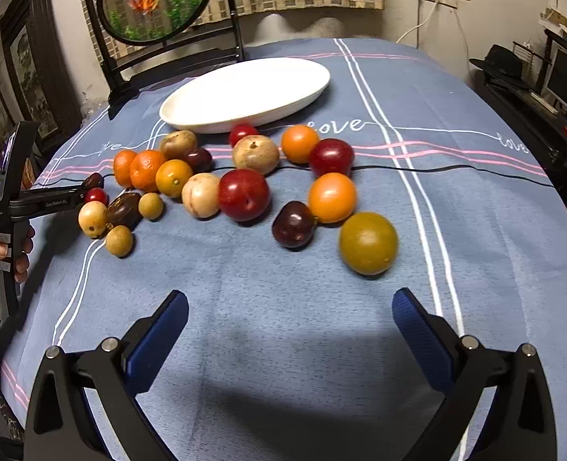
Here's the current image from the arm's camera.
Question: Is the dark plum at (293,223) or is the green-yellow fruit at (368,242) the farther one from the camera?
Answer: The dark plum.

Question: From the camera's point of view, is point (249,349) or the plate at (246,94) farther away?
Answer: That would be the plate at (246,94).

Question: quick q: point (113,205) under 50 cm from the cam? Write 1 for yes and 0 for no.
Answer: 1

Question: between point (122,112) and point (305,371) which is further from camera
Answer: point (122,112)

Question: What's the distance between the plate at (246,94) and the dark plum at (293,223)?
Answer: About 28.4 cm.

Question: From where this photo was taken, how far away is point (190,402)?
Answer: 11.6 cm or so.

Question: How far does point (478,182) lie from the point of view of this shot?
Answer: Maybe 16.9 cm.

Question: How far does point (317,108) lie from the point of view of this shot?
Answer: Depth: 28.5 cm.

